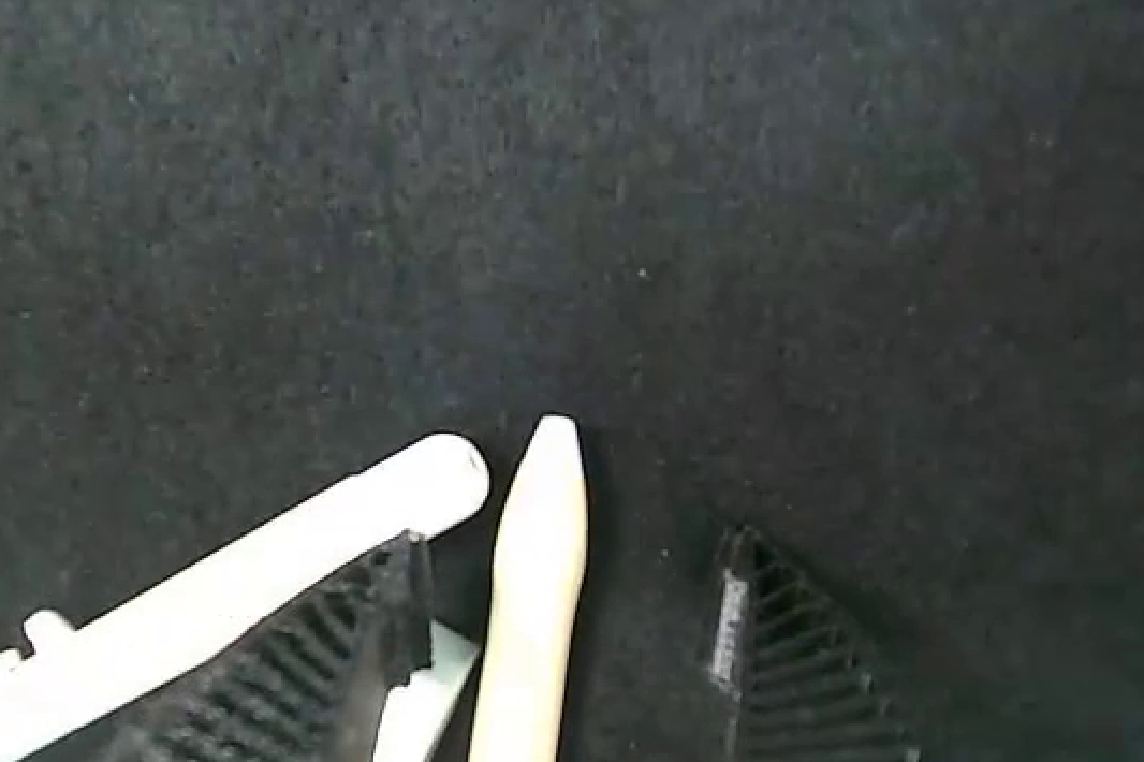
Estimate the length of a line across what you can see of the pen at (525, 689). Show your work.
Actual size ≈ 1.2 cm
Edges: (478, 684), (564, 694)
Size in pixels = √((564 - 478)² + (694 - 684)²) = 87 px
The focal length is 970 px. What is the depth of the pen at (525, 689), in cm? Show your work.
Depth = focal length · actual size / size in pixels = 970 · 1.2 / 87 = 13.4 cm
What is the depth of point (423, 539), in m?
0.131
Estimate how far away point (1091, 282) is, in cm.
11.3
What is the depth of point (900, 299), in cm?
11.7
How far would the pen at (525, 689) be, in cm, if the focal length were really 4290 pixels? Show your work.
Depth = focal length · actual size / size in pixels = 4290 · 1.2 / 87 = 59.2 cm
